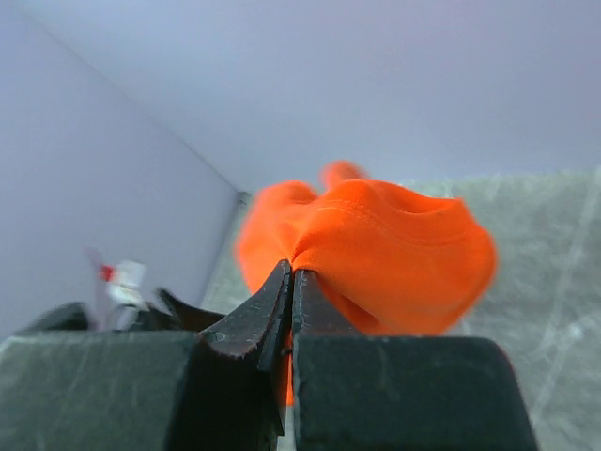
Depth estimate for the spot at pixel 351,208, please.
About 15.8 centimetres from the camera.
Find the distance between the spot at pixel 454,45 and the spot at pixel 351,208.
Straight line: 42.9 centimetres.
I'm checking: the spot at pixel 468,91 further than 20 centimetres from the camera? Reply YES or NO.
YES.
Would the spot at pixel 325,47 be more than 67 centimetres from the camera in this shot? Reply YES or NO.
NO.
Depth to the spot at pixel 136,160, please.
82.4 centimetres, roughly.
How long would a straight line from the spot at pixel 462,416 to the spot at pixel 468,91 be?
It comes to 59.3 centimetres.
